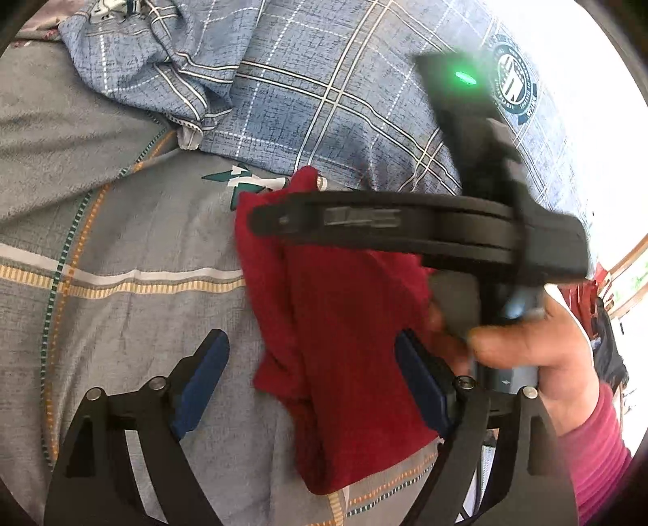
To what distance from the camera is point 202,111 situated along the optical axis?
18.0cm

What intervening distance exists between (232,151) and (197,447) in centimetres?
26.9

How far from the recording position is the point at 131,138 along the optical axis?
13.0 cm

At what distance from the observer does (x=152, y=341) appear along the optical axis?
0.388 feet

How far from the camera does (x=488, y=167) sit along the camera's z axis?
0.215 feet

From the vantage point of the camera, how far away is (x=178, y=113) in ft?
0.528

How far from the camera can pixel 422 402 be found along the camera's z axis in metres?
0.076

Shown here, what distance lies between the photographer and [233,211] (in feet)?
0.646

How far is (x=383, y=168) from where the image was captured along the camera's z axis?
0.924 ft

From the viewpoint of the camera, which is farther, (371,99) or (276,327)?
(371,99)

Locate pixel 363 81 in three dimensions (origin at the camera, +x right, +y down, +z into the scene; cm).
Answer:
(5.5, -19.8, 21.2)

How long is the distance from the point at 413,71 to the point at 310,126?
0.488 ft

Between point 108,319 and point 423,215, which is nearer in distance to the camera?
point 423,215

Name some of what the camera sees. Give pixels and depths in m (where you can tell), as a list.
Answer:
- bed [121,323]: 0.113 m
- red cloth [344,344]

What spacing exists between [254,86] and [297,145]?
8.6 centimetres

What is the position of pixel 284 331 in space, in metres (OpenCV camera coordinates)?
(-0.017, 0.041, 0.149)

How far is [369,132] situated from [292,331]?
227 mm

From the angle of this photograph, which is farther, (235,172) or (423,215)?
(235,172)
